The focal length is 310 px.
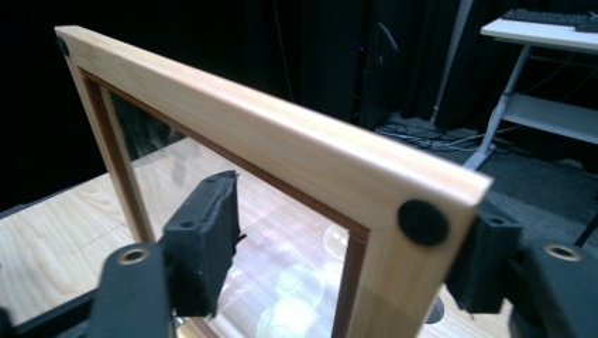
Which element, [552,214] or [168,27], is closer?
[168,27]

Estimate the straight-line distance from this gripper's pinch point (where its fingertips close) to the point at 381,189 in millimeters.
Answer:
50

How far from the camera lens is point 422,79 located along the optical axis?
199.4cm

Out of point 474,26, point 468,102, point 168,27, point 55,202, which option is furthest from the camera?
point 468,102

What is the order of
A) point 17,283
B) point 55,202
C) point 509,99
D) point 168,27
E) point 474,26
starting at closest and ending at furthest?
point 17,283 → point 55,202 → point 168,27 → point 509,99 → point 474,26

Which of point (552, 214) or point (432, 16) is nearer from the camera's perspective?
point (552, 214)

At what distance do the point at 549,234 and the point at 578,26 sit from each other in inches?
32.52

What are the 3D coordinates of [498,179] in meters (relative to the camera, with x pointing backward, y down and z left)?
(-1.606, 0.056, -1.055)

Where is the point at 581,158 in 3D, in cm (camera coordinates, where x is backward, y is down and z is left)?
(-170.2, -5.9, -158.4)

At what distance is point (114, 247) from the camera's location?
1.392 ft

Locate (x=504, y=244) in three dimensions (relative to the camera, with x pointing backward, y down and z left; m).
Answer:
(-0.065, 0.016, -0.044)

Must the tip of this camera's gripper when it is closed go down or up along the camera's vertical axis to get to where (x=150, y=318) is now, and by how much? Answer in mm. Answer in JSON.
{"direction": "down", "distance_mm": 18}

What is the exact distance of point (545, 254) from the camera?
0.06 meters

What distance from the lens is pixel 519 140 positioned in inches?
71.35

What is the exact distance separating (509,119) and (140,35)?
178.3 cm

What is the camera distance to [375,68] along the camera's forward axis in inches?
61.58

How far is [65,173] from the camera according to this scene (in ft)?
3.67

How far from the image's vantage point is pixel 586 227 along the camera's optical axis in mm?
1334

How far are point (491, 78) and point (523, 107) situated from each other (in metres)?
0.31

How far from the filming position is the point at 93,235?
0.44 metres

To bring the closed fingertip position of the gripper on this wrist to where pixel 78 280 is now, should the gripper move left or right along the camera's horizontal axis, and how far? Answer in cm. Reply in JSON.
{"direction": "left", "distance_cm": 28.4}

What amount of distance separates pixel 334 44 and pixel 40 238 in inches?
52.84

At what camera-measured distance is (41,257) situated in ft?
1.35

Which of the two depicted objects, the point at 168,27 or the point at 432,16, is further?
the point at 432,16

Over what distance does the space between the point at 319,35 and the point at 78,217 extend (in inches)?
50.62

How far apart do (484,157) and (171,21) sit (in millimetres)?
1708

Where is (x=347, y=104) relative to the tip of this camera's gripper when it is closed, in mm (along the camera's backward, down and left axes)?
(-1516, -347, -252)
